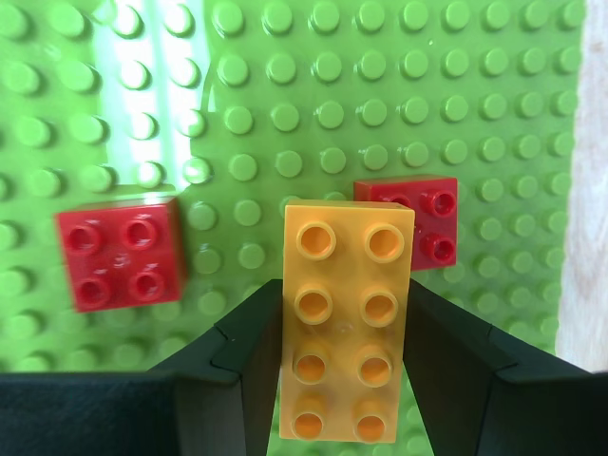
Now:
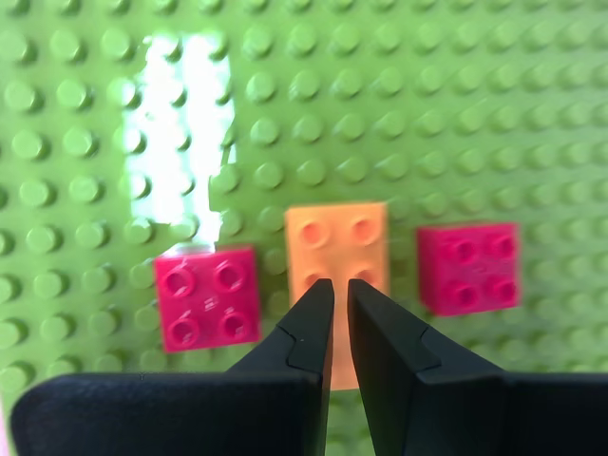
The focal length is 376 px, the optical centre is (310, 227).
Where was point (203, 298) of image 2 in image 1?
[112, 256]
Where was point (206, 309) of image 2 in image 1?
[116, 267]
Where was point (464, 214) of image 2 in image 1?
[406, 168]
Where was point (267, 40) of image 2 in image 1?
out of view
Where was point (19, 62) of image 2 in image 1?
out of view
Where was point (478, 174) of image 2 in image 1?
[422, 124]
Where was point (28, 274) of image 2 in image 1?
out of view
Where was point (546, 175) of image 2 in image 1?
[496, 127]
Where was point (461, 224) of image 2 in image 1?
[400, 179]
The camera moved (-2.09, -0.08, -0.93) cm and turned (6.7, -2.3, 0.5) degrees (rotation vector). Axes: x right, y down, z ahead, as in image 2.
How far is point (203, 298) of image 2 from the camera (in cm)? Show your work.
Match in image 1: (112, 256)
Lens distortion: small
With the camera's turn undone = (112, 256) rotated by (-6.7, 2.3, -0.5) degrees = (128, 301)
Disparity in x = 128 - 203 = -75 px
Pixels from centre = 128 - 310 = -182 px
Depth = (focal length · move right - pixels from centre · move ahead) / disparity = (376 · (-2.09) - (-182) · (-0.93)) / (-75) = (-785.84 - 169.26) / (-75) = -955.1 / (-75) = 12.7 cm
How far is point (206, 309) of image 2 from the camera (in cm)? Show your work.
Match in image 1: (116, 267)
Lens distortion: small
With the camera's turn undone = (116, 267) rotated by (-6.7, 2.3, -0.5) degrees = (132, 313)
Disparity in x = 132 - 206 = -74 px
Pixels from centre = 132 - 310 = -178 px
Depth = (focal length · move right - pixels from centre · move ahead) / disparity = (376 · (-2.09) - (-178) · (-0.93)) / (-74) = (-785.84 - 165.54) / (-74) = -951.38 / (-74) = 12.9 cm
